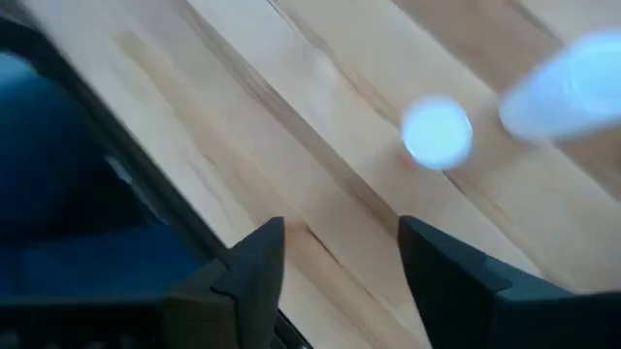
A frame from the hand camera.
After exchanging the two side halves of this picture, would the left half contain the white bottle at 561,105?
yes
If every pixel's y is replaced by the image height minus y, which side of the white bottle at 561,105 does the white cap at 437,129 land on, right or left?
left
